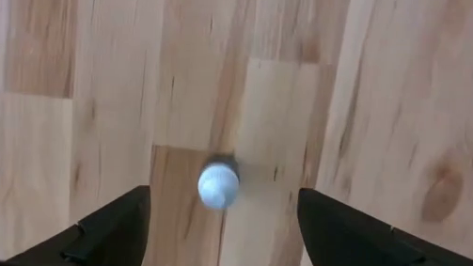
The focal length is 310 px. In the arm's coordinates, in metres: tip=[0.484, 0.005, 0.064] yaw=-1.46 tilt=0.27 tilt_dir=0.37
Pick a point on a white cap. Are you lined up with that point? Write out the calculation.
White cap: pixel (217, 180)
Where the gripper would land: (230, 196)
Error right in the image ~ -0.005 m
Error up in the image ~ 0.005 m
Image right, in the arm's axes = (cos(yaw), sin(yaw)) = (cos(-1.46), sin(-1.46)) = (0.111, -0.994)
Image up, in the arm's axes = (-sin(yaw), cos(yaw)) = (0.994, 0.111)
Move = error right * image right + error up * image up = -0.005 * (0.111, -0.994) + 0.005 * (0.994, 0.111) = (0.004, 0.006) m
Target = tip + move = (0.484, 0.005) + (0.004, 0.006) = (0.488, 0.011) m
Distance to move = sqrt(0.004**2 + 0.006**2) = 0.007 m
Lined up (within 0.02 m)? 0.007 < 0.02, so yes
